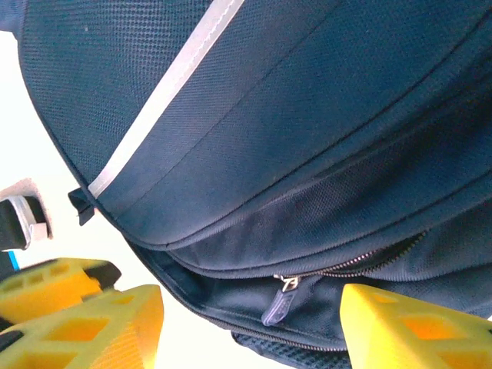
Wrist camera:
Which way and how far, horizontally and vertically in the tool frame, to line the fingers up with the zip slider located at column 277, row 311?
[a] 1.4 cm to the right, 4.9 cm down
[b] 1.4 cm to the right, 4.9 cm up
a
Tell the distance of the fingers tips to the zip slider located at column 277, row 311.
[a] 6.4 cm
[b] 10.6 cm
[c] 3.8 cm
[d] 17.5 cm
a
